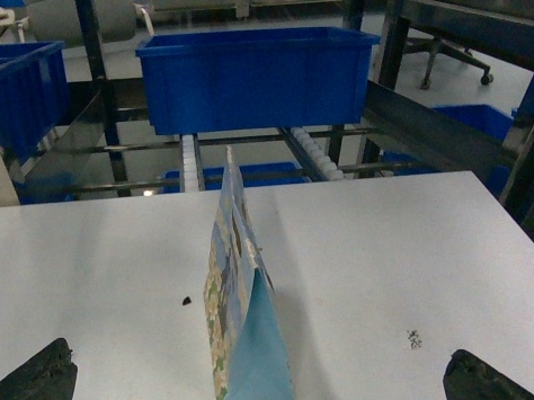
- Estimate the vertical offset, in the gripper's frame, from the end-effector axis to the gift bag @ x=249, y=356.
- 0.139m down
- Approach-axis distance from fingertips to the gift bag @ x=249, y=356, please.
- about 0.149m
